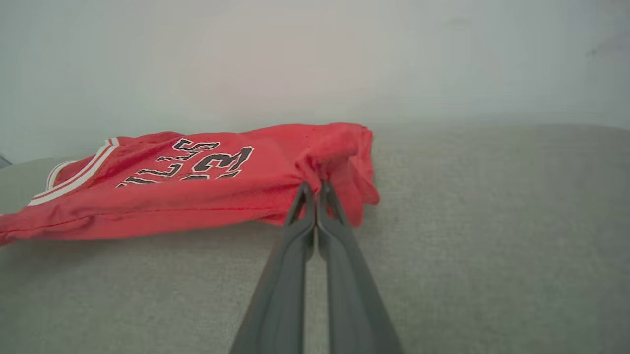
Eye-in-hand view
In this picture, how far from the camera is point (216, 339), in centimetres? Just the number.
15.9
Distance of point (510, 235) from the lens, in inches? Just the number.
7.2
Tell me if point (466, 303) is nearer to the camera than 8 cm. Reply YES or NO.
NO.
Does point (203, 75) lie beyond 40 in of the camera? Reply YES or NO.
NO.
